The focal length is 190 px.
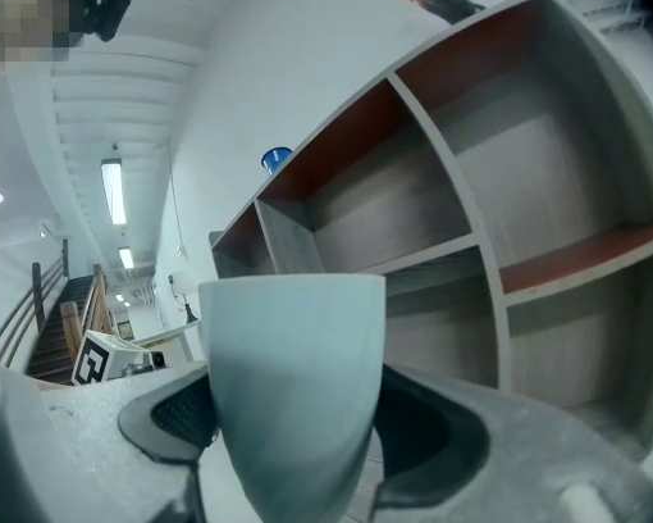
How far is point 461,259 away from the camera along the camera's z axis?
0.267 meters

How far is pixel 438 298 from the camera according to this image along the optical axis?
1.002 feet

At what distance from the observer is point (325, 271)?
453mm

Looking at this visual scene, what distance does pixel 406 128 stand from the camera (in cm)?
29.3

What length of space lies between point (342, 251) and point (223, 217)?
0.630 meters

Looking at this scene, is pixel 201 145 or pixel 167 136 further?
pixel 167 136

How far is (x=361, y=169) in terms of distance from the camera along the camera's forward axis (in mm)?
361

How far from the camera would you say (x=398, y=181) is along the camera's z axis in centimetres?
32.4

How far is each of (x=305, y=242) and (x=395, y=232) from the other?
0.625 feet

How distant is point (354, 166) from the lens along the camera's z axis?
36.8 cm

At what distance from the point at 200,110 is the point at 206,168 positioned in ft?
1.427

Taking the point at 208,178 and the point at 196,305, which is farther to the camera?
the point at 196,305

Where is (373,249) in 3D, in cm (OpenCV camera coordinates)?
(9.1, -2.3, 37.4)

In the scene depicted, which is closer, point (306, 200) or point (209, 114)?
point (306, 200)

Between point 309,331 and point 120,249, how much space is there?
158.22 inches

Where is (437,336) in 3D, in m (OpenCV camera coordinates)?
(0.198, 0.129, 0.313)

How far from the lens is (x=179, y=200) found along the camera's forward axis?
122.3 centimetres

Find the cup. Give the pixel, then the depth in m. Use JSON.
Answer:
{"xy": [293, 376], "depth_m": 0.064}
